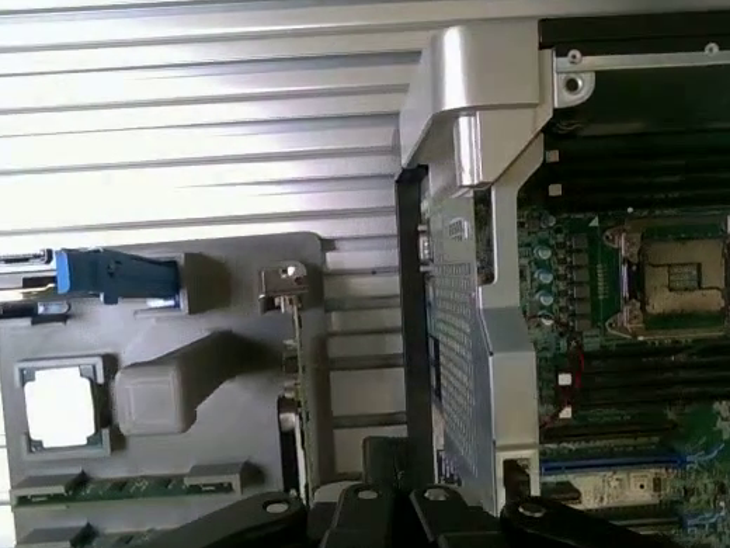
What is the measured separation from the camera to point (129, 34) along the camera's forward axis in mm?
358

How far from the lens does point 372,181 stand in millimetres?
369

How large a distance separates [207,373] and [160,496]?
121 millimetres

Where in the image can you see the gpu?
(294,384)

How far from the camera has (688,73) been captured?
0.216 meters

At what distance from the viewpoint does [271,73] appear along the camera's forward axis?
363mm

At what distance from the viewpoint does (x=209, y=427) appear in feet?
1.170

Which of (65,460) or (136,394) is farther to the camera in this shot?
(65,460)

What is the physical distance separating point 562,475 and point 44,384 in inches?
13.29

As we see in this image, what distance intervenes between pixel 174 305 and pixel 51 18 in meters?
0.207

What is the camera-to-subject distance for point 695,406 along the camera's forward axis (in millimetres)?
354

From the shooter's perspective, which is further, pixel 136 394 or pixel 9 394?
pixel 9 394

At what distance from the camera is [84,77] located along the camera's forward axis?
358 mm

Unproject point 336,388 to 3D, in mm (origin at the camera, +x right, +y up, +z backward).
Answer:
(-19, -77, -368)

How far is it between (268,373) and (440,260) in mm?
140

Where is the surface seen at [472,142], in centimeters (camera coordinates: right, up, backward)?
(3.9, 4.8, -20.6)

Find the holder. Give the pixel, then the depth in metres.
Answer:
[229,277], 0.357 metres

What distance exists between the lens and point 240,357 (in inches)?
14.07
